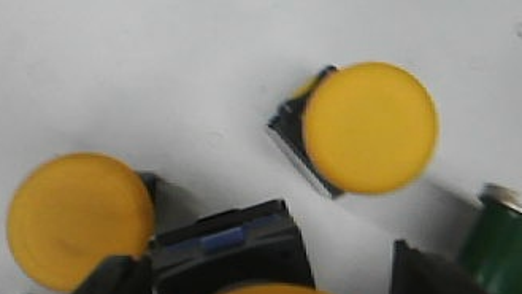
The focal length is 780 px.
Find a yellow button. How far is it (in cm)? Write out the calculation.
Position in the image: (83, 210)
Edge pixels: (11, 251), (142, 183)
Apparent size = sqrt((142 - 11)**2 + (251 - 183)**2) = 148 px
Actual size ~ 3.8 cm
Depth = focal length * actual size / apparent size = 780 * 3.8 / 148 = 20.0 cm
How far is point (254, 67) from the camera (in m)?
0.290
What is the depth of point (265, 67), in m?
0.290
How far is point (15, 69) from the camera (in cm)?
28.0
